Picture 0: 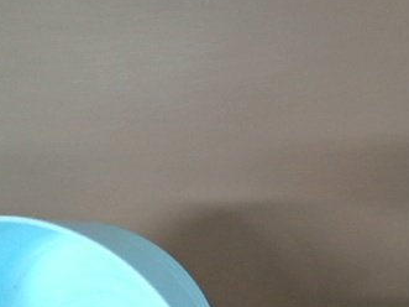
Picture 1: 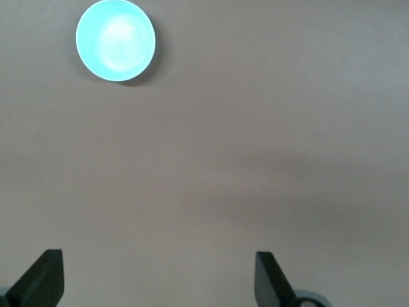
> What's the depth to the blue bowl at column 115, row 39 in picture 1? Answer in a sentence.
The blue bowl at column 115, row 39 in picture 1 lies at roughly 51.1 centimeters from the camera.
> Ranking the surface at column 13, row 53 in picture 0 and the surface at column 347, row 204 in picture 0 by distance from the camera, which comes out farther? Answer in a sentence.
Looking at the surface at column 13, row 53 in picture 0 and the surface at column 347, row 204 in picture 0, the one further back is the surface at column 13, row 53 in picture 0.
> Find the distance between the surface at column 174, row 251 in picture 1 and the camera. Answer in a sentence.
The camera is separated from the surface at column 174, row 251 in picture 1 by 60.3 centimeters.
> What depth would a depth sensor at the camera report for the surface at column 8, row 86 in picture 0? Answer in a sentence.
From the lens, the surface at column 8, row 86 in picture 0 is about 25.7 centimeters away.
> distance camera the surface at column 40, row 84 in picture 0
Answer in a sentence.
The surface at column 40, row 84 in picture 0 appears at a camera distance of 25.2 centimeters.
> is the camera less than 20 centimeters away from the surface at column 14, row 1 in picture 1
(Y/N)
N.
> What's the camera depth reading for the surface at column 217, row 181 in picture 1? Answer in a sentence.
Relative to the camera, the surface at column 217, row 181 in picture 1 sits at a depth of 57.5 centimeters.
